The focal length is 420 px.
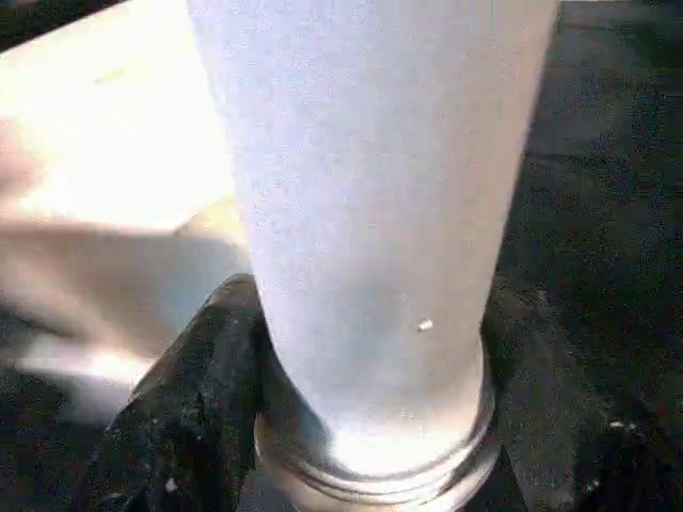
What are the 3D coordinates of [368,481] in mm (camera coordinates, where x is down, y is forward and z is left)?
(44, 82, -5)

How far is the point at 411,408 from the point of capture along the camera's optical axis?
7.5cm

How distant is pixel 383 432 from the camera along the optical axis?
0.256 feet

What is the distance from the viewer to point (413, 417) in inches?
3.00

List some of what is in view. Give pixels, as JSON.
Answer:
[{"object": "leg", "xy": [363, 213]}]

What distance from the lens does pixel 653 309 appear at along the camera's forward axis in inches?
6.30

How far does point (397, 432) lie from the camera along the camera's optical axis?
7.8cm

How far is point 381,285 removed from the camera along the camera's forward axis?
0.190 feet

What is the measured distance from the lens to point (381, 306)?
0.06 metres

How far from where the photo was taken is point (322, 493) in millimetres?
84

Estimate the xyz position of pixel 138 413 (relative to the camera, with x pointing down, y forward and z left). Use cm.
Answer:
(2.2, 5.9, 2.9)
